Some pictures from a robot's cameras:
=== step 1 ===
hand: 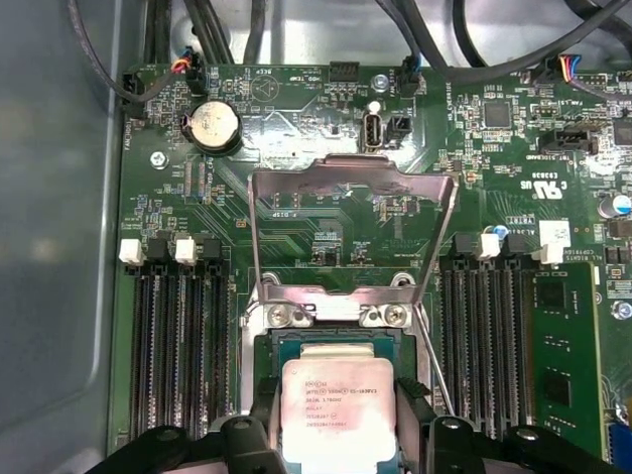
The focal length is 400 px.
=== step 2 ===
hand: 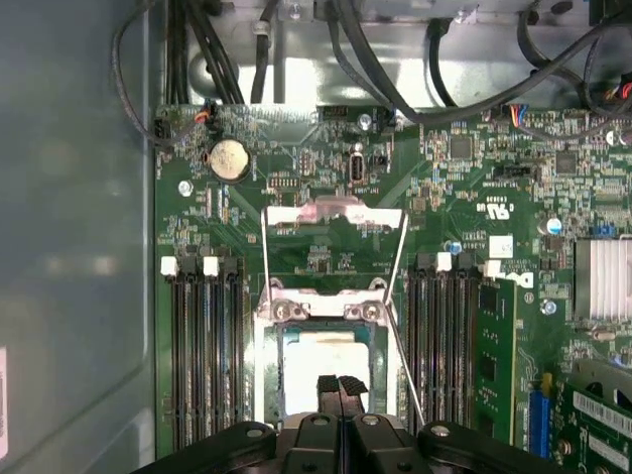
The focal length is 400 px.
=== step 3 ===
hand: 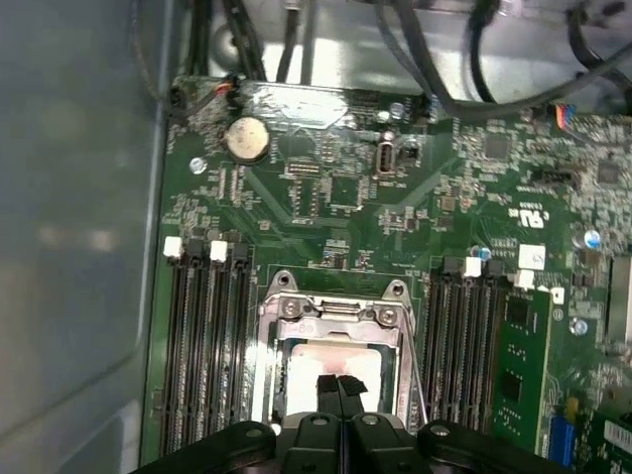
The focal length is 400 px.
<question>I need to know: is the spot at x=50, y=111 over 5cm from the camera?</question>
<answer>yes</answer>
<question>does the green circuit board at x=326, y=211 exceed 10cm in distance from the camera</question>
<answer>yes</answer>
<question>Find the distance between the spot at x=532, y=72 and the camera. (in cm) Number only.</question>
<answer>21</answer>
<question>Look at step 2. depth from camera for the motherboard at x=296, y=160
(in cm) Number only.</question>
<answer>21</answer>
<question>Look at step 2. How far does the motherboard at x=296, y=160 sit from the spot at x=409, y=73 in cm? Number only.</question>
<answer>8</answer>
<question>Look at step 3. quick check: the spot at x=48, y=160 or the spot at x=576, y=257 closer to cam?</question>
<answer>spot at x=48, y=160</answer>
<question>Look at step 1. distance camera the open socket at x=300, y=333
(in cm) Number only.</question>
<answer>16</answer>
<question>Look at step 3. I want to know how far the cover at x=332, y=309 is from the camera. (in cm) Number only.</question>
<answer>19</answer>
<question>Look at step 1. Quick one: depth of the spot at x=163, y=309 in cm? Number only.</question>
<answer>16</answer>
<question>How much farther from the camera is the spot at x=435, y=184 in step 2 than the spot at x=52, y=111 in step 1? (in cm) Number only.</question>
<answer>9</answer>
